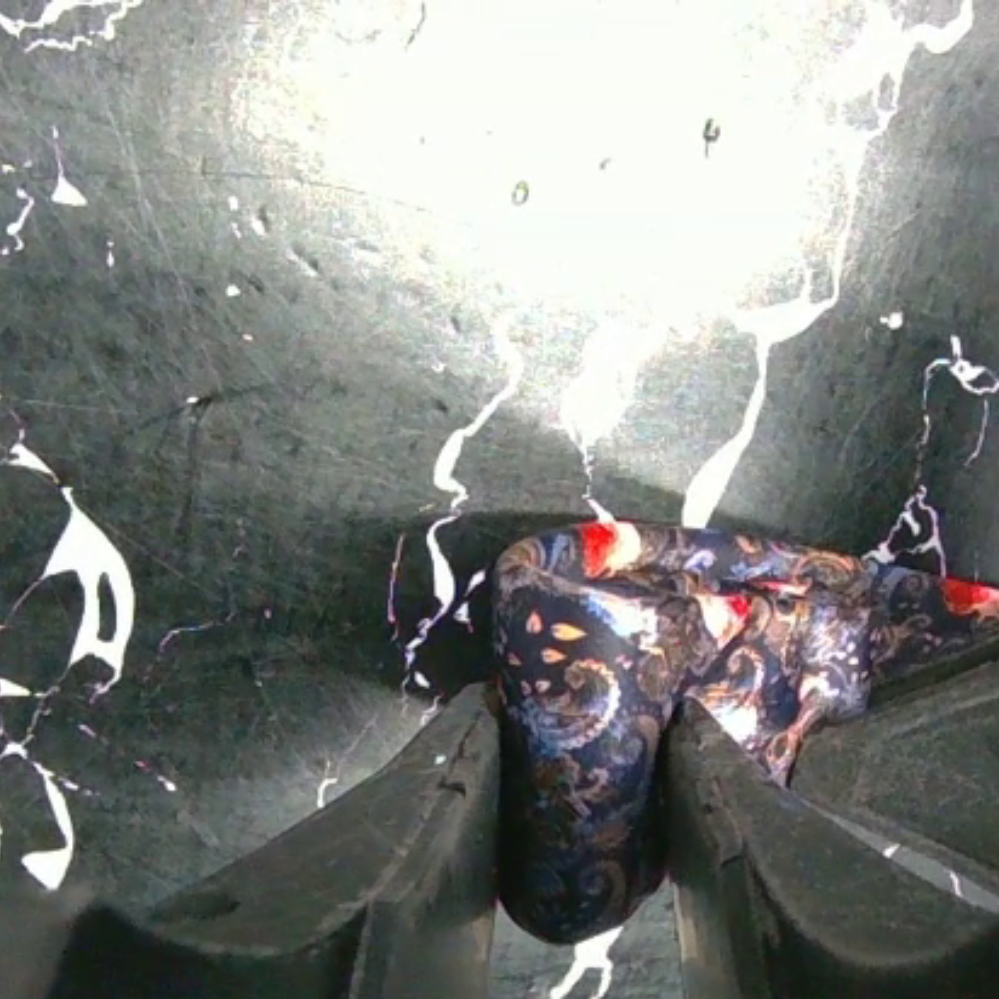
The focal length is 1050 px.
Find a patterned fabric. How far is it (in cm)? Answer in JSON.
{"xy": [655, 617], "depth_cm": 13.1}
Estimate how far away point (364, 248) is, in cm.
16.1
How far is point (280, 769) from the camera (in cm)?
18.1
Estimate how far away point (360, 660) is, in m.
0.180
